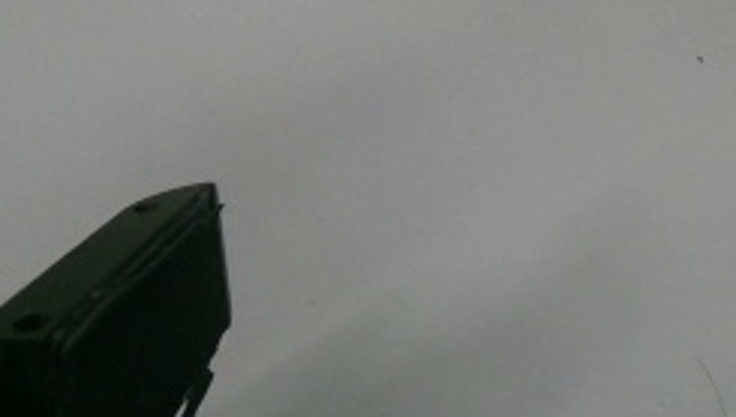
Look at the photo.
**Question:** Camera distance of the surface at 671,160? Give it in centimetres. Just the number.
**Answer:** 15.4

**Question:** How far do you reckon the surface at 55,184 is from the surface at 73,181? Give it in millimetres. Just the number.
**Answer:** 4

